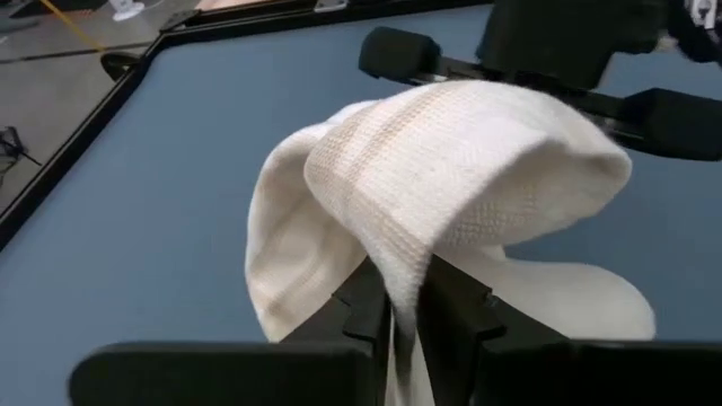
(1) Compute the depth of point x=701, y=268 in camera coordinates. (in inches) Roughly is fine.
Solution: 10
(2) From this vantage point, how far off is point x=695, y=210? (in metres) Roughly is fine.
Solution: 0.27
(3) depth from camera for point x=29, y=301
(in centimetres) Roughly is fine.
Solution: 35
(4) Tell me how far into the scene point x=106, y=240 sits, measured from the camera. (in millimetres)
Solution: 382
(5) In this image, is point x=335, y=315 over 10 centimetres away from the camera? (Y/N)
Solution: N
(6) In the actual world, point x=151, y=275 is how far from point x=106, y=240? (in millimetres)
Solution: 88
